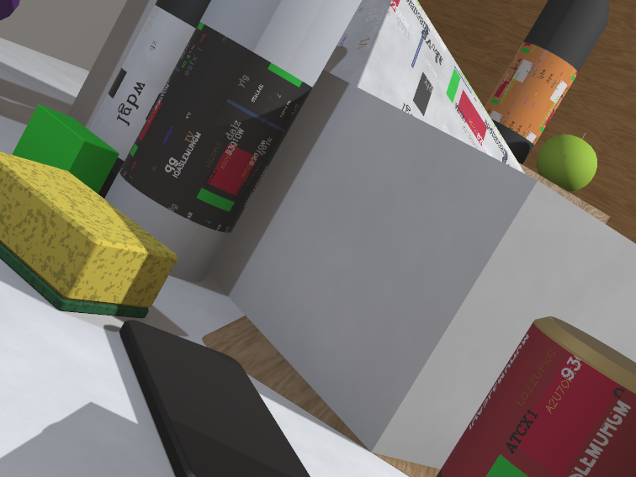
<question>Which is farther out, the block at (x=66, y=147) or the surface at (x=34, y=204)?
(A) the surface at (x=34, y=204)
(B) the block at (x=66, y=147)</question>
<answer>B</answer>
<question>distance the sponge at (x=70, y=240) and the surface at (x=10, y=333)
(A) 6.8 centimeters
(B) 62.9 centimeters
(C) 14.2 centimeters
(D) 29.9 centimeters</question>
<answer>A</answer>
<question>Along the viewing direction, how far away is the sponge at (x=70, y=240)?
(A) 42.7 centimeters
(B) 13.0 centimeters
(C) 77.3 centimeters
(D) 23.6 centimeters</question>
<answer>A</answer>
